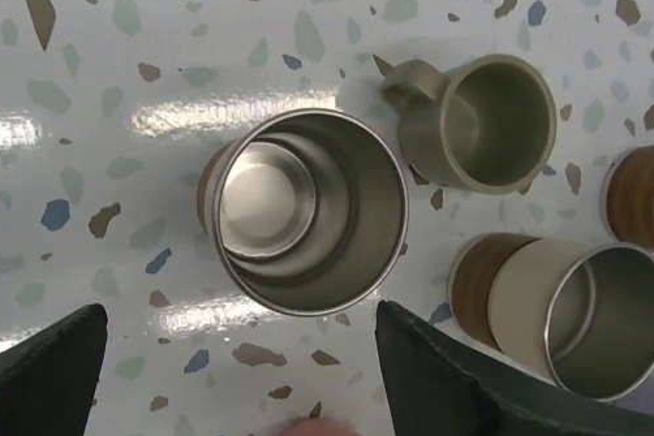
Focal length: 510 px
Input: Ignoring left-right and up-down, how far ahead of the fingers along the gripper's axis is the tan mug @ (581,313)? [centimetres]
Output: Around 7.3 cm
Input: Say whether the cup @ (477,129) is left of the gripper. Write 1 for yes and 0 for no.
Output: 0
Input: Should the hand be moved left or right to match up with the tan mug @ (581,313)?
Output: Right
